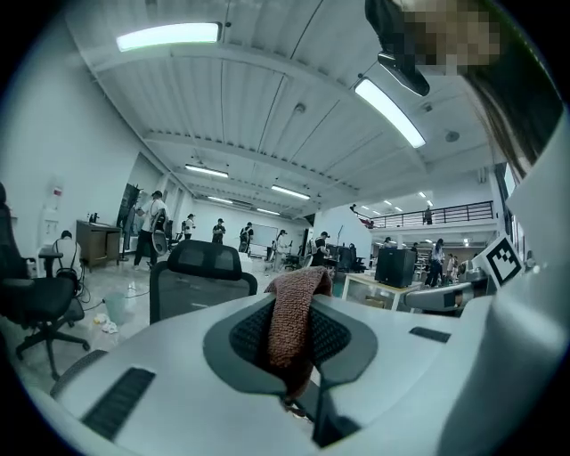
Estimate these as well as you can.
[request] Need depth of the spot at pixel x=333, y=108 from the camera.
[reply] Close to 143.1 centimeters.
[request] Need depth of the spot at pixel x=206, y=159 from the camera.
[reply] Close to 323.3 centimeters.
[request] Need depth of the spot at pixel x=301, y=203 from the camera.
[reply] Close to 524.5 centimeters.
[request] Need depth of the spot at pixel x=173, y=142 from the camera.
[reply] Close to 213.0 centimeters.
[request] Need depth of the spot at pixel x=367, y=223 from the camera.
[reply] Close to 518.0 centimeters.
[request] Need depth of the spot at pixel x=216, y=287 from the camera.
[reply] Close to 59.0 centimeters.
